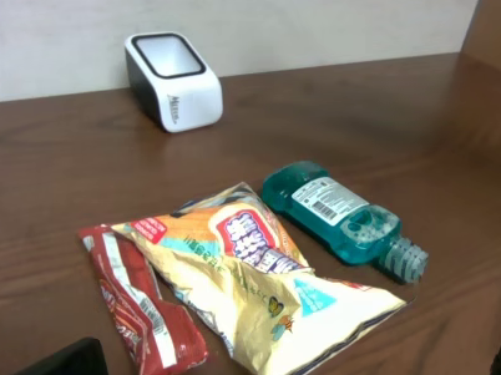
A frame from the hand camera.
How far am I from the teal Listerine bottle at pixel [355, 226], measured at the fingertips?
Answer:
roughly 27.8 centimeters
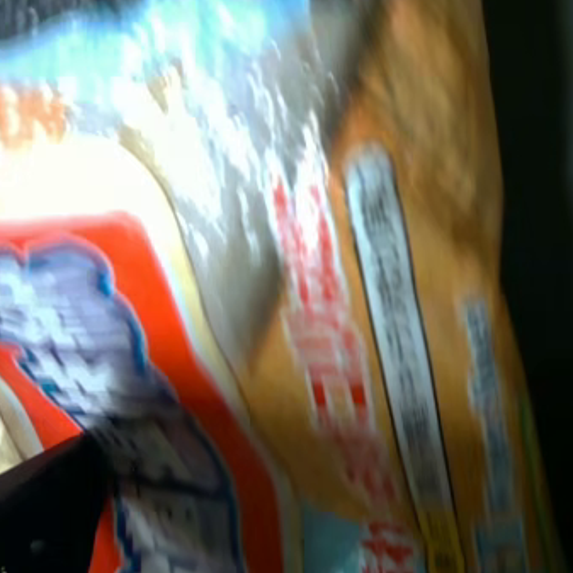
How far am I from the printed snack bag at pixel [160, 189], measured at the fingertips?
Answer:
roughly 5.7 centimeters
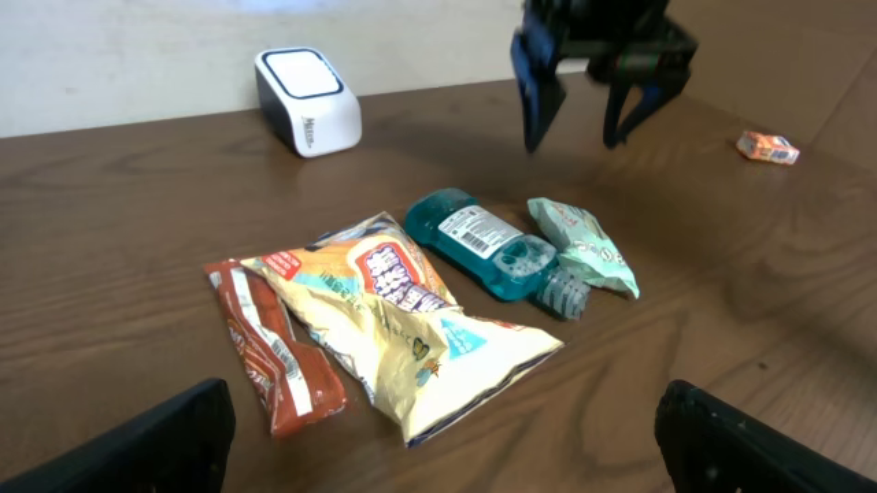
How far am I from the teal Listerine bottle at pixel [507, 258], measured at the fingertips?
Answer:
roughly 27.9 centimeters
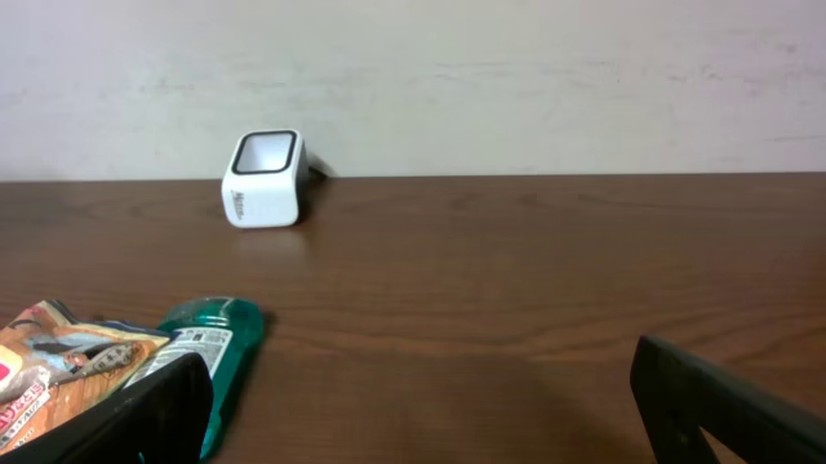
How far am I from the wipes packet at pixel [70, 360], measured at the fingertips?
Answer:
roughly 26.8 centimeters
